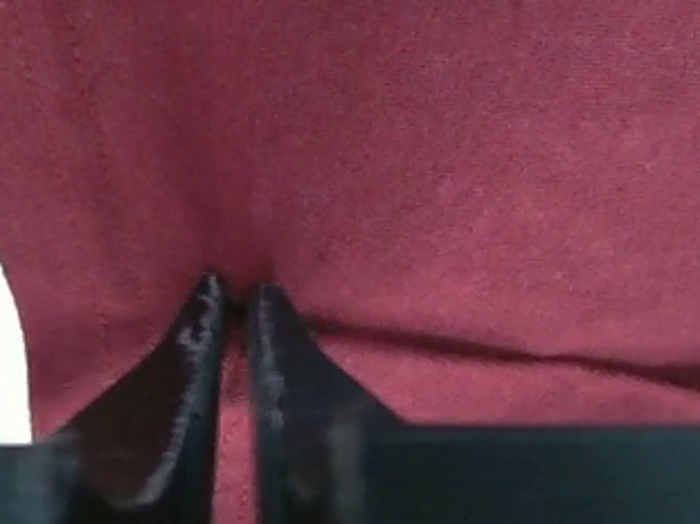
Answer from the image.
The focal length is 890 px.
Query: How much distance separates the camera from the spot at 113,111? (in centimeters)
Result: Approximately 12.4 centimeters.
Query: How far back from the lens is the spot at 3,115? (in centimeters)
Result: 12.1 centimeters from the camera.
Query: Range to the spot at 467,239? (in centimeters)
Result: I'd say 15.4 centimeters.
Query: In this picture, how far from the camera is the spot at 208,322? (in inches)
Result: Looks like 4.9 inches.
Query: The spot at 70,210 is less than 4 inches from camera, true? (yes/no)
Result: No.
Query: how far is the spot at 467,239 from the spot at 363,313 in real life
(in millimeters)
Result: Roughly 23 millimeters in a straight line.
